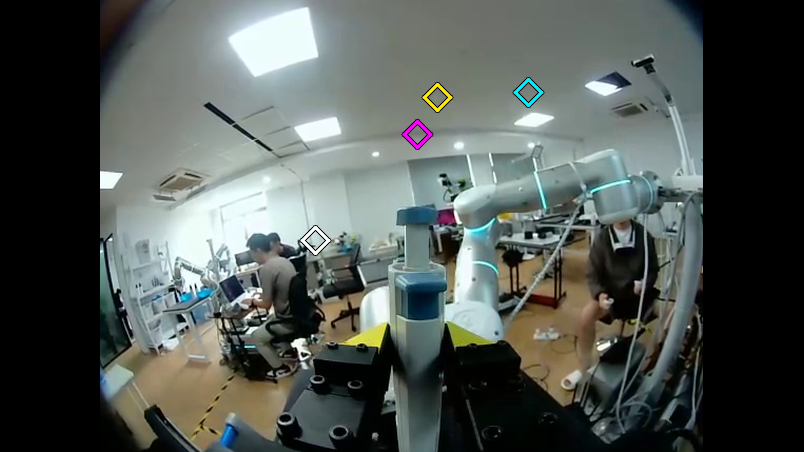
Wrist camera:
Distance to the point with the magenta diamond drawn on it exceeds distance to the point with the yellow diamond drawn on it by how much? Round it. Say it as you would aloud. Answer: One hundred twenty-five centimetres
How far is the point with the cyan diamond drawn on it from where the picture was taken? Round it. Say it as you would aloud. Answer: Two hundred thirty-two centimetres
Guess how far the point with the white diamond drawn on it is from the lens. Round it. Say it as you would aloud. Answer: Four hundred ninety-five centimetres
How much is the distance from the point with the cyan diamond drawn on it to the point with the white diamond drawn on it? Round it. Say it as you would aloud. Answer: Five hundred five centimetres
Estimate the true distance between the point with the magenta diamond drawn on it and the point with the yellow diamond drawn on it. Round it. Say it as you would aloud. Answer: One hundred twenty-six centimetres
